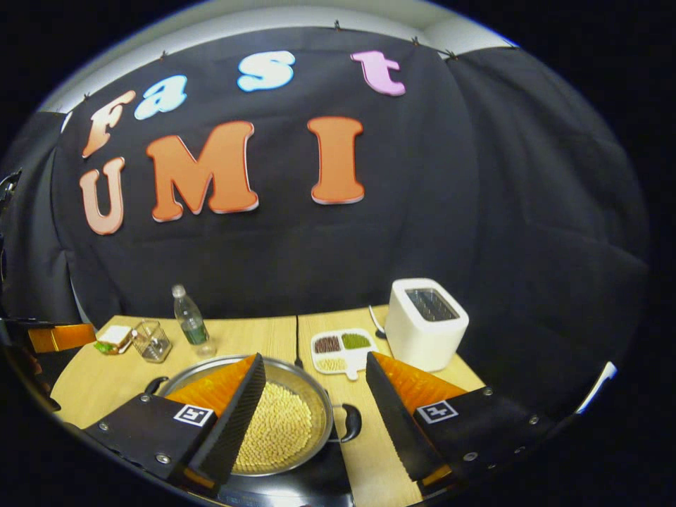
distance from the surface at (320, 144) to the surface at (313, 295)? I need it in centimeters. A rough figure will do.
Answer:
The surface at (320, 144) and the surface at (313, 295) are 49 cm apart.
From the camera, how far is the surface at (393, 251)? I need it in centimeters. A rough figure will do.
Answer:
The estimated depth of the surface at (393, 251) from the camera is 68 cm.
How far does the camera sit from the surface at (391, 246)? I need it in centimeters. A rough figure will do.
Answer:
Measured from the camera, the surface at (391, 246) is 67 cm away.
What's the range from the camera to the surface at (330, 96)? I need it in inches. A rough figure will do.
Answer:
In this image, the depth of the surface at (330, 96) is roughly 19 in.
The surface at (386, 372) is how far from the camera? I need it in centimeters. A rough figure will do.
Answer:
Along the camera's viewing axis, the surface at (386, 372) is 10 cm out.
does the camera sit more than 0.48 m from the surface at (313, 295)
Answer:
yes
